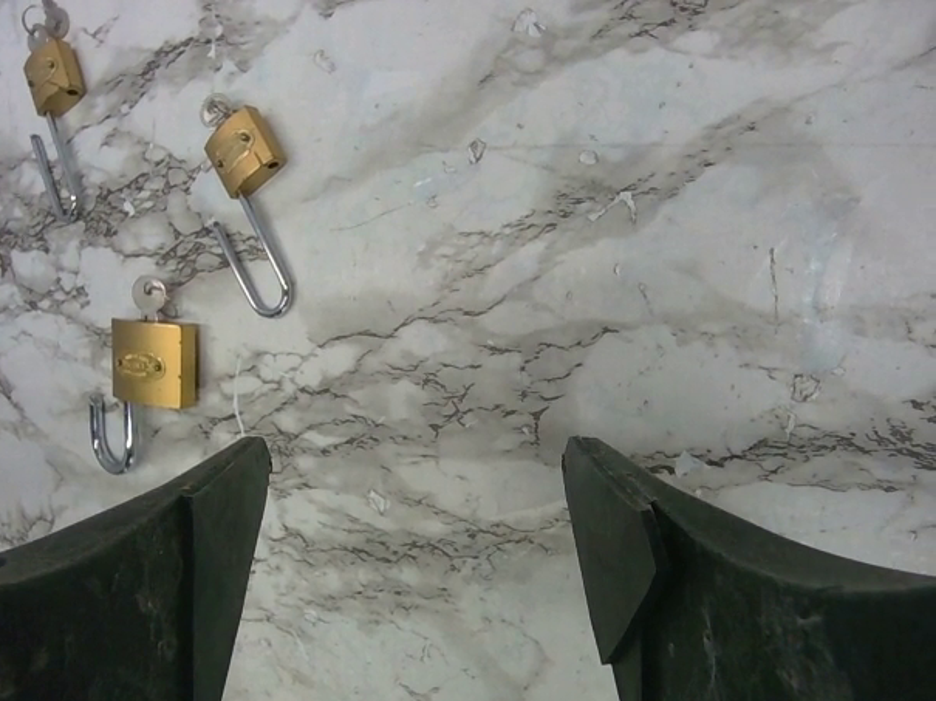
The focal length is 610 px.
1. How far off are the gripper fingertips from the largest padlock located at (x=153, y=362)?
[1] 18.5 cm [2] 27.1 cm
[1]
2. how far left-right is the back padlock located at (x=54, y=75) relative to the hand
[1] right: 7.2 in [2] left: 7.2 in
[2]
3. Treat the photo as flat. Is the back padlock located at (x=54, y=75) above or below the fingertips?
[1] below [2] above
[2]
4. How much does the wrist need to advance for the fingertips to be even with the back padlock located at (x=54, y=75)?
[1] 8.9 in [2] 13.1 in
[1]
